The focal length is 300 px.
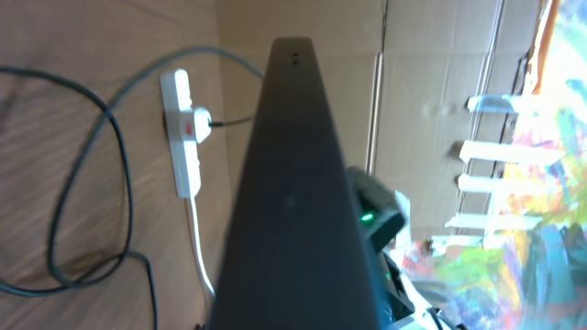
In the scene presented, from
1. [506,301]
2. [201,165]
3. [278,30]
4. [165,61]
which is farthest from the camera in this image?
[506,301]

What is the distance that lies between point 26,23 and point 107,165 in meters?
0.141

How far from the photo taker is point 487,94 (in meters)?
0.870

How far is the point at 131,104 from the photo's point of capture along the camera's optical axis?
36.0 centimetres

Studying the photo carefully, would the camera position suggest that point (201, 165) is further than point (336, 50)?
No

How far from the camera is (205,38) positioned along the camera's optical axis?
2.238 feet

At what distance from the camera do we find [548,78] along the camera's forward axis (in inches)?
33.70

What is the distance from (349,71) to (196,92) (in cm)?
44.0

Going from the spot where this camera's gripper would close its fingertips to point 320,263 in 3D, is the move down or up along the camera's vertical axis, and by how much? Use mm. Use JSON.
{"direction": "up", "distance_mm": 18}

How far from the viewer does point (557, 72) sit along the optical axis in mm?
851

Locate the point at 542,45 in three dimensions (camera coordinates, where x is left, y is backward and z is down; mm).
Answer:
(-694, -824, -336)

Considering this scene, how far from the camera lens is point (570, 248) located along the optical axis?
1.048 m

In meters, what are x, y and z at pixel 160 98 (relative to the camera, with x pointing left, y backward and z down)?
(0.198, -0.440, -0.099)

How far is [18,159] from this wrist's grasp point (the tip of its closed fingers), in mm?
229

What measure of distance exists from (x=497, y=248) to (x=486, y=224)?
119 mm

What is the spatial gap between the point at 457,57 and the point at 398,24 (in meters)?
0.196

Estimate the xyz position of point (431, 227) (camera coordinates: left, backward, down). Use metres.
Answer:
(-0.472, -1.021, 0.215)

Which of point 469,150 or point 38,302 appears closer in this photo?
point 38,302

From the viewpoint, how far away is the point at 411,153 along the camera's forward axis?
92.7 centimetres

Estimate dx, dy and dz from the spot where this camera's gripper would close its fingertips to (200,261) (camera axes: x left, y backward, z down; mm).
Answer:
(187, -497, 159)

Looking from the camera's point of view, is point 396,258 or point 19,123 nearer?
point 19,123

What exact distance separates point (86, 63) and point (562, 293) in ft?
5.145

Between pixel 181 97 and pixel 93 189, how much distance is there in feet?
0.707

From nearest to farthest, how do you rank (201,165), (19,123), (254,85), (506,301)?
(19,123) < (201,165) < (254,85) < (506,301)

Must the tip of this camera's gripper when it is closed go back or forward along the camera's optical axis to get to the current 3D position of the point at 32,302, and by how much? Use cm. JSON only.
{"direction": "forward", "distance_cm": 12.6}

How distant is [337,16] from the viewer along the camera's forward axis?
2.593 feet

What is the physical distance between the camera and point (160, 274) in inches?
16.98
